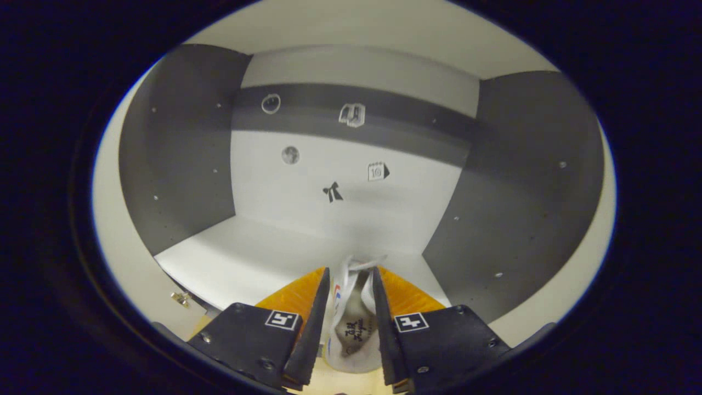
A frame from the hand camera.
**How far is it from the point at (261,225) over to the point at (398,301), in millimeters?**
393 millimeters

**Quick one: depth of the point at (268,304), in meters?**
0.072 meters

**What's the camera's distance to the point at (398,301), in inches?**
3.3 inches

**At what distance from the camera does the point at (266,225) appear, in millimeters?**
394 millimeters

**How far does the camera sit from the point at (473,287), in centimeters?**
17.5 centimeters

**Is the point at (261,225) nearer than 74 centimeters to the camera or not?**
yes

